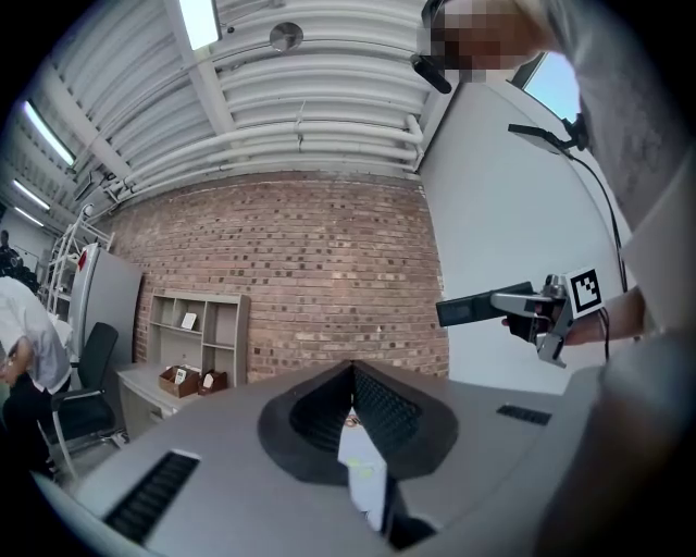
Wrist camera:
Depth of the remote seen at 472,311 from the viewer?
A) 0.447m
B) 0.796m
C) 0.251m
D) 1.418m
C
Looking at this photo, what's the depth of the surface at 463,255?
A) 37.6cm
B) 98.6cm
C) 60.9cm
B
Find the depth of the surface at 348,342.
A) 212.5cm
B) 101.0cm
B
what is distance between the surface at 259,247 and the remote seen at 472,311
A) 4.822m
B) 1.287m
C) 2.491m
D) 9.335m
B
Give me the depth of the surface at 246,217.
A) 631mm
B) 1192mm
B
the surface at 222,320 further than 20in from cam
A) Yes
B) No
A
